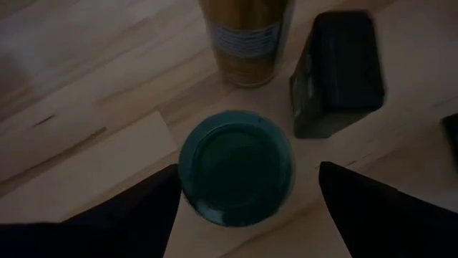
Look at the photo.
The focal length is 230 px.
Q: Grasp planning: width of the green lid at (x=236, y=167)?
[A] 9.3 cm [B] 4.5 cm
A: [B]
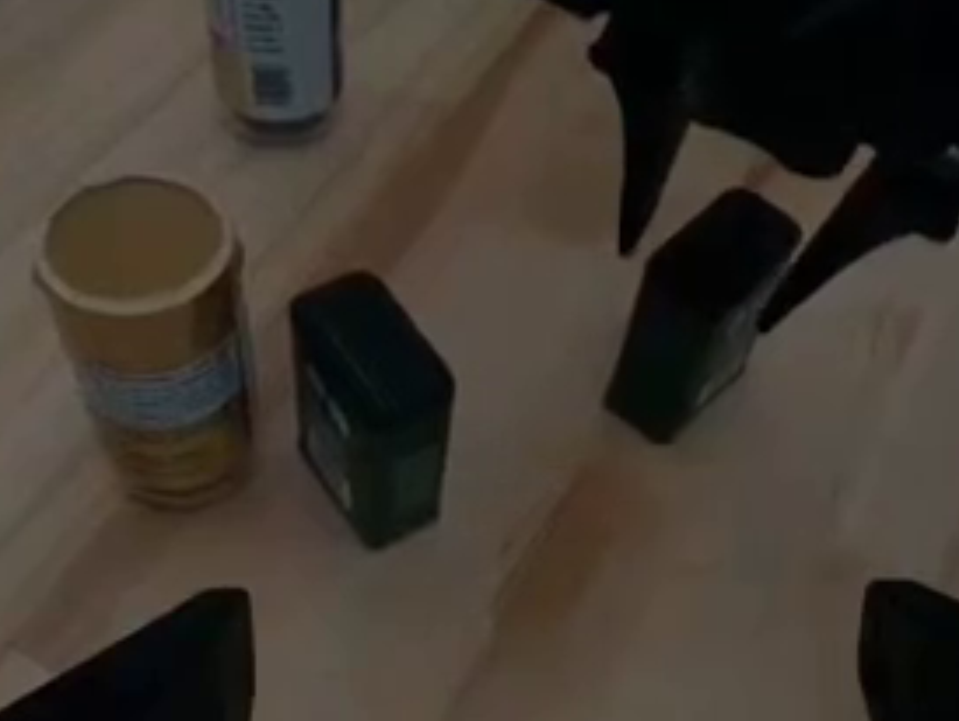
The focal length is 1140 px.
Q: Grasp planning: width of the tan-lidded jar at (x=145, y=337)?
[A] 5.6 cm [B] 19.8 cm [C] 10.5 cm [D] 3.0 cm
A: [A]
